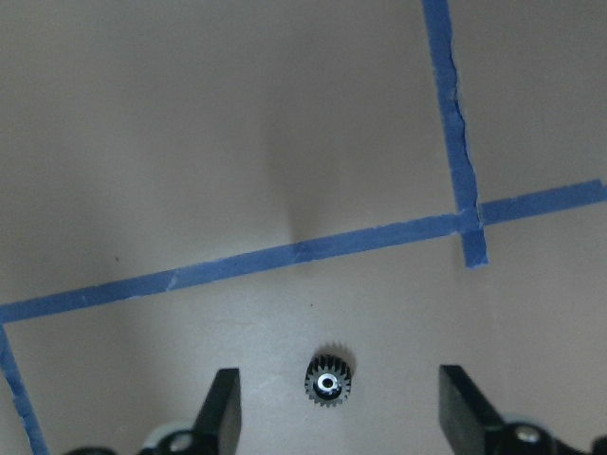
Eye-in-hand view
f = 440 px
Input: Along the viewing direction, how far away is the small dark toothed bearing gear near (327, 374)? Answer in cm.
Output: 21.0
